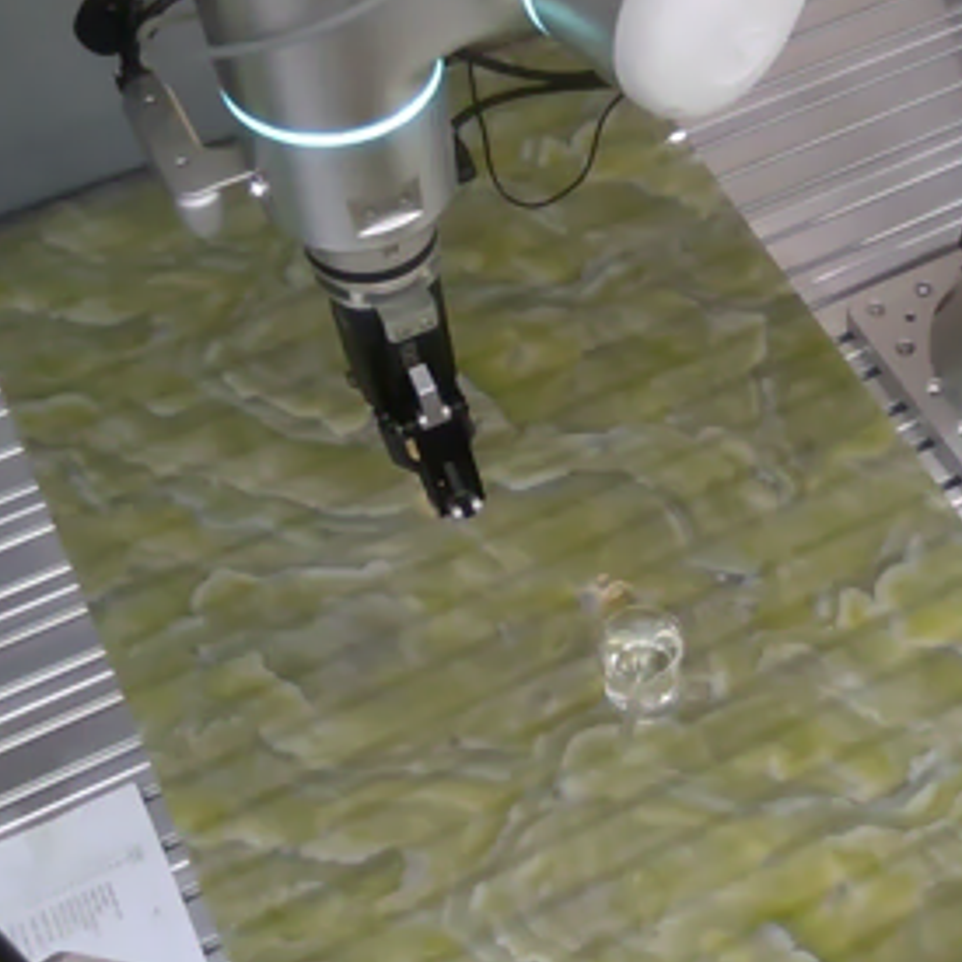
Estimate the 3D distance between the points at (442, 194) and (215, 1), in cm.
15.1
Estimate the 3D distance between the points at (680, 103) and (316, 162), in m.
0.173
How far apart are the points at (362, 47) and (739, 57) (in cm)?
15.9
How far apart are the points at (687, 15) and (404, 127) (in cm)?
15.4
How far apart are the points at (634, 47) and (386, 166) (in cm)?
14.4
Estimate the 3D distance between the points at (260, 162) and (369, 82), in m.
0.079
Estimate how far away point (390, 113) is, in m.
0.713
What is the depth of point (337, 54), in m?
0.673
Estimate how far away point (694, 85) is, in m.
0.673
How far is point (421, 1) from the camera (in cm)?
67.8
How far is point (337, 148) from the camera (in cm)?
71.7
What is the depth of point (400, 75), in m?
0.702
